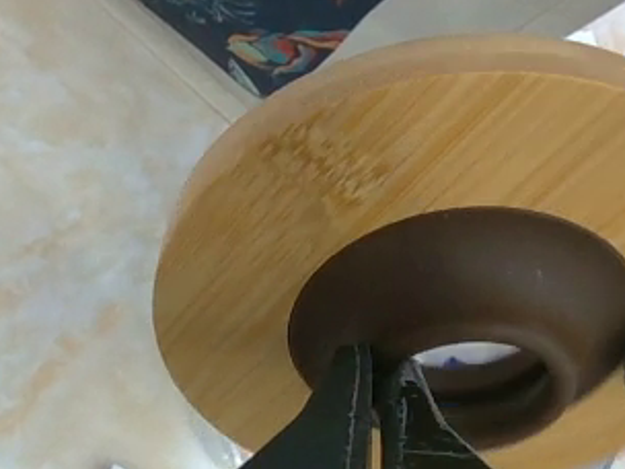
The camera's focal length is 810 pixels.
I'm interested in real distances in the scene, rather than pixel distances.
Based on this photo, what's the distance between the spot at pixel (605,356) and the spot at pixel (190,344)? 0.078 m.
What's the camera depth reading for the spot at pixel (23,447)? 0.315 m.
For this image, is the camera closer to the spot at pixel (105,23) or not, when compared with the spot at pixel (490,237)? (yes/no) No.
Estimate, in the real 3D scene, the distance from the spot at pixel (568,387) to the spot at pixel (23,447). 0.239 m.
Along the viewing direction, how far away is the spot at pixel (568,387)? 0.146 m.
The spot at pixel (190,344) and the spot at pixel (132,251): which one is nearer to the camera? The spot at pixel (190,344).
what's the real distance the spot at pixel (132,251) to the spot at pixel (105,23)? 0.106 m.
